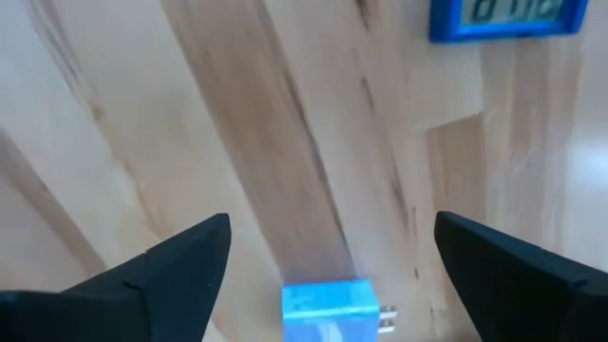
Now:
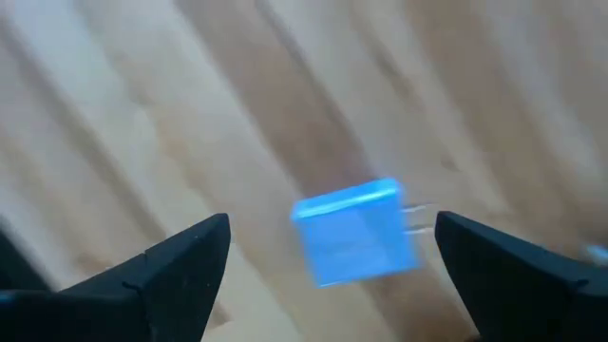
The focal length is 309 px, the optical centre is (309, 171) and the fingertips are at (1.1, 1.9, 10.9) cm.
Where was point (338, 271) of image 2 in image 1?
out of view
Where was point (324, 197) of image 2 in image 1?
[306, 290]
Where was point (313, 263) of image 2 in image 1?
out of view
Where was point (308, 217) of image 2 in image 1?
[293, 319]
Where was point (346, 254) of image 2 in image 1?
out of view
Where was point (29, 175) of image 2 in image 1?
out of view
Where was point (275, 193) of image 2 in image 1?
[255, 272]
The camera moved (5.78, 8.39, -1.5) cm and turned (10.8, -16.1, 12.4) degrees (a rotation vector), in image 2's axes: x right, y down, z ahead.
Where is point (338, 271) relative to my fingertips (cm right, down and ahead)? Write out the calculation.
Same point in image 1: out of view, so can't triangulate
Estimated depth ≈ 16.4 cm
Right of the camera = (x − centre x) × depth / focal length = (338 − 309) × 16.4 / 309 = 1.5 cm
Down from the camera = (y − centre y) × depth / focal length = (271 − 171) × 16.4 / 309 = 5.3 cm
From the fingertips = (right, down, depth) − fingertips = (1.5, 5.3, 16.4) − (1.1, 1.9, 10.9) = (0.4, 3.4, 5.5) cm
Between the fingers? no
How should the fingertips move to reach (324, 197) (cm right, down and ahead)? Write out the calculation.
Same point in image 1: (306, 290)
Lens distortion: small
Without the rotation = (306, 290) rotated by (-10.8, 16.1, -12.4) degrees = (436, 359)
Parallax in y = 359 − 197 = 162 px
Pixels from centre = 359 − 171 = 188 px
Depth = (focal length × move down − pixels from centre × move ahead) / parallax = (309 × 8.39 − 188 × (-1.5)) / 162 = (2592.51 − (-282)) / 162 = 2874.51 / 162 = 17.7 cm
Right of the camera = (x − centre x) × depth / focal length = (324 − 309) × 17.7 / 309 = 0.9 cm
Down from the camera = (y − centre y) × depth / focal length = (197 − 171) × 17.7 / 309 = 1.5 cm
From the fingertips = (right, down, depth) − fingertips = (0.9, 1.5, 17.7) − (1.1, 1.9, 10.9) = (-0.2, -0.4, 6.8) cm
Between the fingers? no
